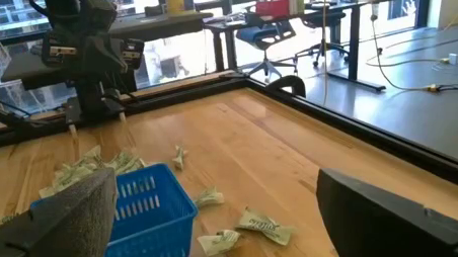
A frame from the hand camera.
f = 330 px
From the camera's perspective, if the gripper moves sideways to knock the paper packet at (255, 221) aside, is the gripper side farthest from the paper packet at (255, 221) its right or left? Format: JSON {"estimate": "left"}
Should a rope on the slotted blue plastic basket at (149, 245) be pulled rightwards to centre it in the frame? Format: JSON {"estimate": "yes"}
